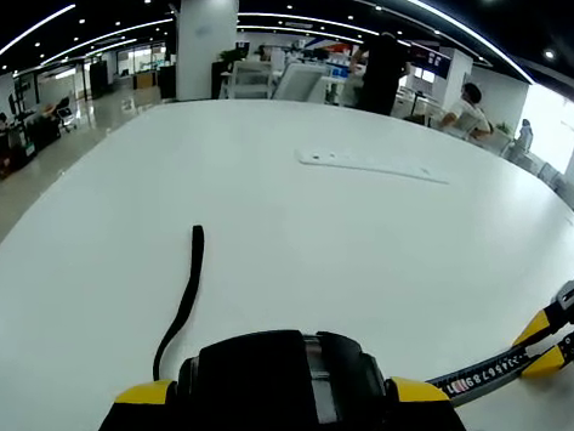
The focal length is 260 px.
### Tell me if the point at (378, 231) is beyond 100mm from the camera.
Yes.

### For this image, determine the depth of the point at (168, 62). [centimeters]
The depth is 436.5cm.

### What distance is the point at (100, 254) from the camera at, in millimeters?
204mm, roughly.

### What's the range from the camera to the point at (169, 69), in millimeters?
I'd estimate 4349mm.

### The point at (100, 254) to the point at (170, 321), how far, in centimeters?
They're about 11.8cm apart.

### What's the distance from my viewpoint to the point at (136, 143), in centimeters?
The depth is 45.1cm.

